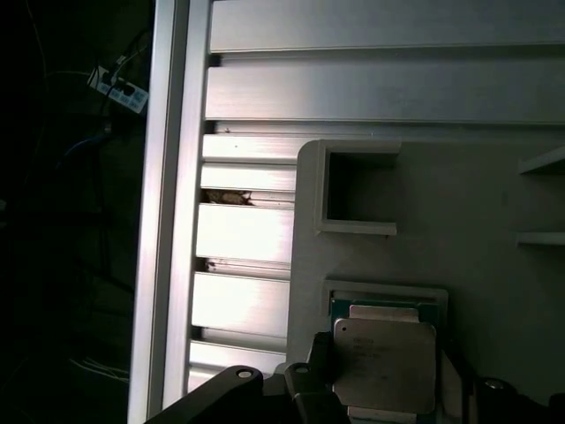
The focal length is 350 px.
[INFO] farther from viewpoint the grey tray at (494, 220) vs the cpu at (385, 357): The grey tray
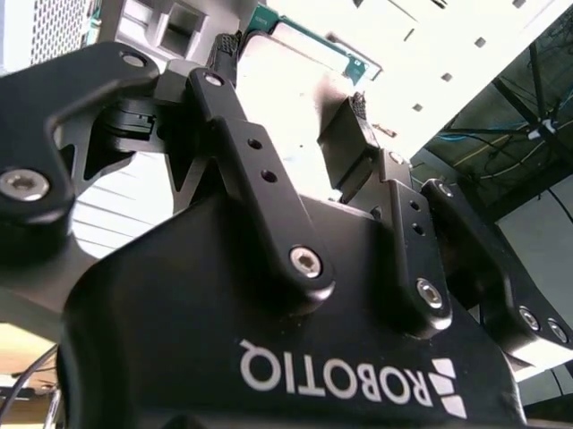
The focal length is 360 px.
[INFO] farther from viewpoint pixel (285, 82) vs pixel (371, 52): Pixel (371, 52)
